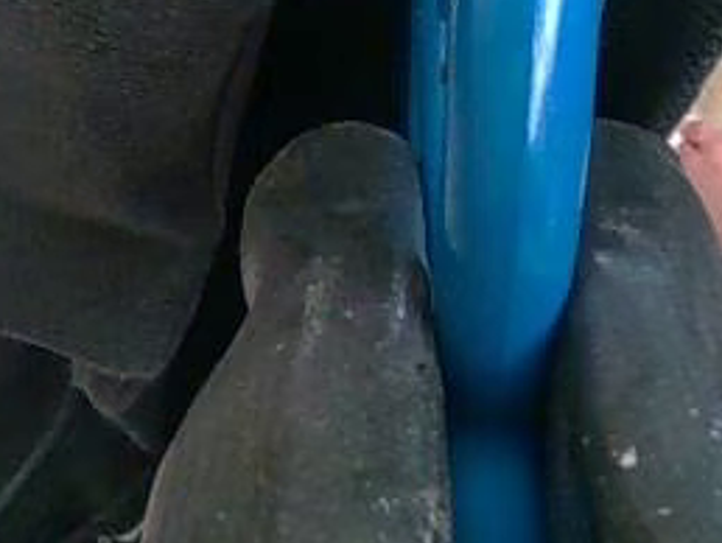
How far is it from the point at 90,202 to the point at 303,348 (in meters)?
0.084

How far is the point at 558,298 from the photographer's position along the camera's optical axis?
0.234 feet

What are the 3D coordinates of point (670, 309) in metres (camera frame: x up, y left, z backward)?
(-0.002, -0.019, -0.069)

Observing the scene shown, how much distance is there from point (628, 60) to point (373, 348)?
2.72 inches

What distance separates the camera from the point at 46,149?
13.8cm

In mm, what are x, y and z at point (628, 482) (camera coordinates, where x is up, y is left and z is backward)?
(-11, -14, -61)

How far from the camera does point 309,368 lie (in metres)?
0.066

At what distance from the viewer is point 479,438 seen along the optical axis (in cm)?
7.3

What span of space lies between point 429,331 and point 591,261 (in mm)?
12

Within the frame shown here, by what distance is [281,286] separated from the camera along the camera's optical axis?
7.3cm

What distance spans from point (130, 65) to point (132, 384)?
6.2 cm

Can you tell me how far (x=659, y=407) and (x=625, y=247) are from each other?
0.014m

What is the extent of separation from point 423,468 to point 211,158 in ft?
0.253

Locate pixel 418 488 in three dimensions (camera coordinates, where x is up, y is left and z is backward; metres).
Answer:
(-0.011, -0.003, -0.061)

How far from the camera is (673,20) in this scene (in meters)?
0.120

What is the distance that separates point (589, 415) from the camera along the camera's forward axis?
65mm

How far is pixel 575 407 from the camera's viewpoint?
0.067 meters

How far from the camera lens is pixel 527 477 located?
71mm
